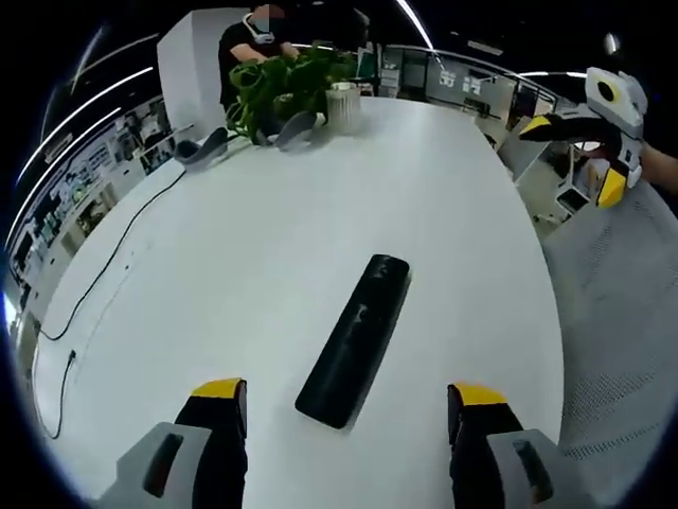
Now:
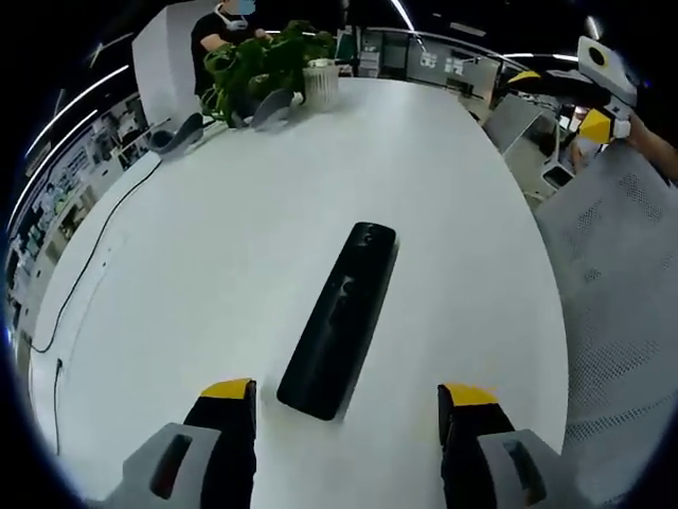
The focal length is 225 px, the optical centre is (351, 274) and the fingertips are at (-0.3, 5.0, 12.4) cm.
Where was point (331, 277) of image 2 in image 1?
[349, 304]
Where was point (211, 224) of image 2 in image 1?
[236, 241]
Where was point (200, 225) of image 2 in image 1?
[225, 241]
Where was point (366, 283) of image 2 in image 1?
[379, 311]
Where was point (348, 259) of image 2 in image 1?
[364, 289]
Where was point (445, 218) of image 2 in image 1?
[456, 250]
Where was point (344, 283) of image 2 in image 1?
[360, 311]
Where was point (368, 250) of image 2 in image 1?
[383, 282]
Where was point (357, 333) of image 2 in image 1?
[370, 354]
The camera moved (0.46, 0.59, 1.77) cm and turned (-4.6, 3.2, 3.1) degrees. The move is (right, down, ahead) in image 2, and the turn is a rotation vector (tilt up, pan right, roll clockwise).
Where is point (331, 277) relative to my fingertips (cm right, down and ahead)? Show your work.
Match in image 1: (349, 304)
Lens distortion: small
With the camera's turn undone = (349, 304) rotated by (4.6, -3.2, -3.1) degrees = (338, 286)
Shift in y = 286 - 277 = 9 px, too small to triangulate
Depth by eye: about 16.3 cm
Right of the camera = (x - centre x) * depth / focal length = (331 - 351) * 16.3 / 225 = -1.4 cm
Down from the camera = (y - centre y) * depth / focal length = (277 - 274) * 16.3 / 225 = 0.2 cm
Offset = (right, down, depth) - fingertips = (-1.4, 0.2, 16.3) - (-0.3, 5.0, 12.4) = (-1.1, -4.8, 3.9) cm
Would closing now pinch that exact spot? no
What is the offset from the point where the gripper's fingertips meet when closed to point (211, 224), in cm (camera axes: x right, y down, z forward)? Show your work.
Match in image 1: (236, 241)
Lens distortion: too large to triangulate
Depth by eye: about 21.3 cm
Right of the camera: about -15.8 cm
Down from the camera: about -5.7 cm
Offset = (right, down, depth) - fingertips = (-15.8, -5.7, 21.3) - (-0.3, 5.0, 12.4) = (-15.5, -10.7, 8.9) cm
Would closing now pinch that exact spot? no
